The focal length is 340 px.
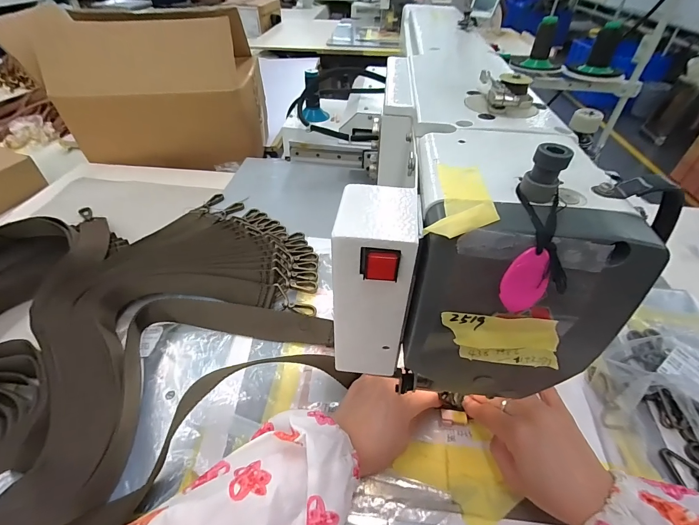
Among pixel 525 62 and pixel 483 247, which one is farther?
pixel 525 62

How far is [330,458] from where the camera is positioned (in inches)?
9.80

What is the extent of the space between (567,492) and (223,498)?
24.2 cm

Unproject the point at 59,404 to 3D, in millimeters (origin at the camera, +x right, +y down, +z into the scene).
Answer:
(-265, 130, 311)

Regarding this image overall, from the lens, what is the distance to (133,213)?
1.939 ft

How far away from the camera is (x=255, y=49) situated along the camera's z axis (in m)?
1.796

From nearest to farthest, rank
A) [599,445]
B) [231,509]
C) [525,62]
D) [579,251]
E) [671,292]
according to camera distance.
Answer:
[579,251]
[231,509]
[599,445]
[671,292]
[525,62]

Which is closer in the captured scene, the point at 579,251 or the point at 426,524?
the point at 579,251

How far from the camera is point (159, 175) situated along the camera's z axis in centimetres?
69.0

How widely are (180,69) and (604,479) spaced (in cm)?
86.3

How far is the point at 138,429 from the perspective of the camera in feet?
1.077

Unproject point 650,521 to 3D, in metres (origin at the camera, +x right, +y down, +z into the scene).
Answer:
(0.196, 0.168, 0.217)

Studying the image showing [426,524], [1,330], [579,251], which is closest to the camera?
[579,251]

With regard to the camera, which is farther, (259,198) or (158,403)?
(259,198)

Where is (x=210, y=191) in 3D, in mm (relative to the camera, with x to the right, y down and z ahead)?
(-263, -135, 645)

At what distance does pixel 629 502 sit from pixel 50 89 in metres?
1.002

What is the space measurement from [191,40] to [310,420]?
0.720 meters

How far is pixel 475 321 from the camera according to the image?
182 millimetres

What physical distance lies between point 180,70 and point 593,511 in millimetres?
864

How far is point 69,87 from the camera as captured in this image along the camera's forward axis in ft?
2.153

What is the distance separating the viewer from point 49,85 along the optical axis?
0.647 metres

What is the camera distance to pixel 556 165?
15.9cm

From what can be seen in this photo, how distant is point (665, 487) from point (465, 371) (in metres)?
0.187
